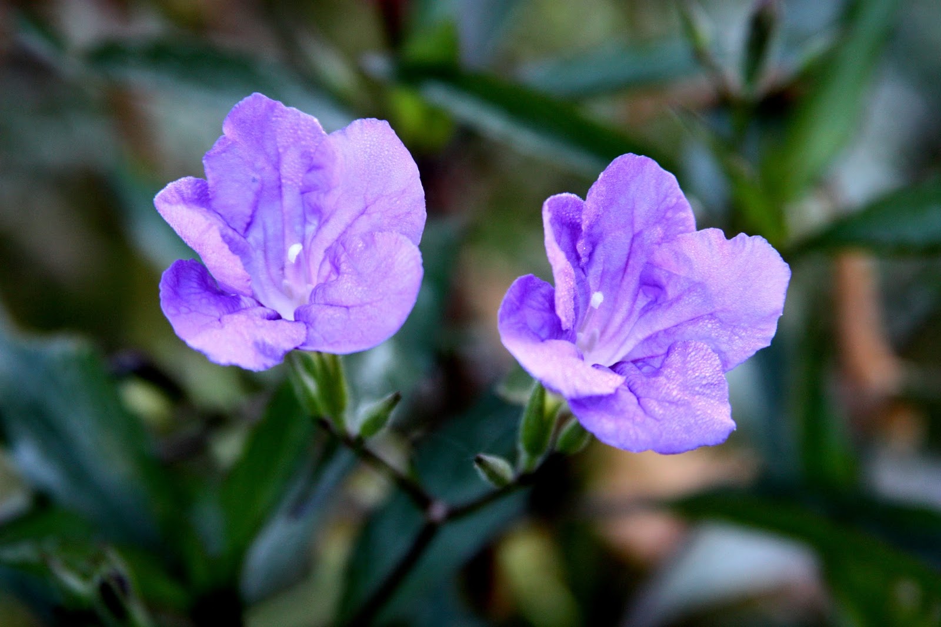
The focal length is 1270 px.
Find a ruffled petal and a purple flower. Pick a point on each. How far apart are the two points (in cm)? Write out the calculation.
Ruffled petal: at (626, 239), depth ≈ 19.3 cm
Purple flower: at (643, 310), depth ≈ 20.1 cm
Difference in the image plane ≈ 1.1 cm
Depth difference = 20.1 - 19.3 = 0.8 cm
Distance = √(difference in the image plane² + depth difference²) = √(1.1² + 0.8²) = 1.4 cm
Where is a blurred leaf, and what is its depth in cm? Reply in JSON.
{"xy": [525, 117], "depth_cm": 26.2}
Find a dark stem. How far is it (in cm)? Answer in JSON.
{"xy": [381, 466], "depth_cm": 22.2}
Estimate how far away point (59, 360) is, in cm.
25.6
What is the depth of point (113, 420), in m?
0.26
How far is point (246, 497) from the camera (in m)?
0.25
